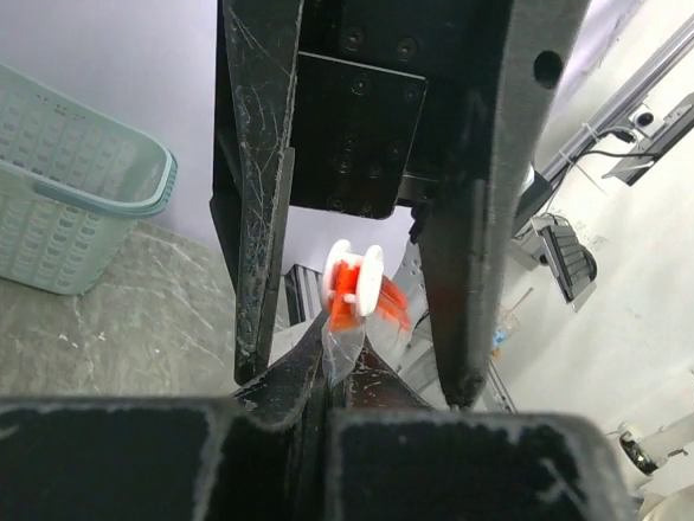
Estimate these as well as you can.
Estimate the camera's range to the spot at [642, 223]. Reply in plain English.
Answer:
Measured from the camera, the spot at [642, 223] is 133.9 cm away.
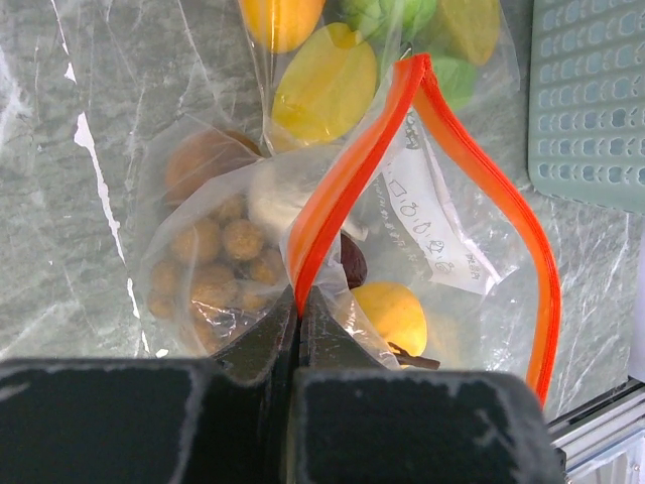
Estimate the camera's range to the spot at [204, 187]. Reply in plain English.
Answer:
Measured from the camera, the spot at [204, 187] is 27.7 cm away.
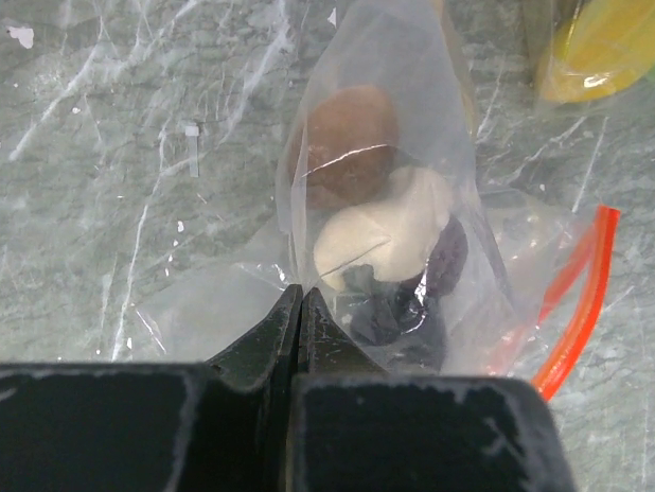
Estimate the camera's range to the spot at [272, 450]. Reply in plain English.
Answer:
Measured from the camera, the spot at [272, 450] is 6.4 cm away.
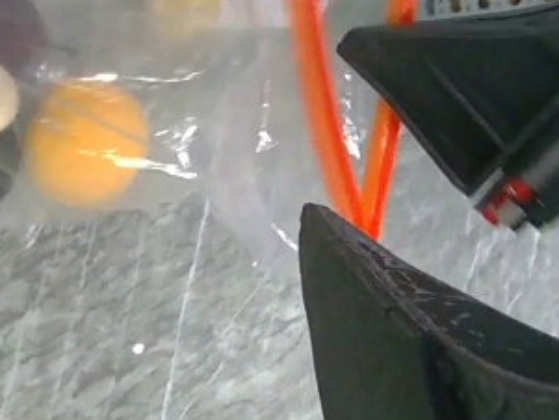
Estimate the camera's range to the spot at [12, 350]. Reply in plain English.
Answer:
Measured from the camera, the spot at [12, 350] is 38.3 cm away.
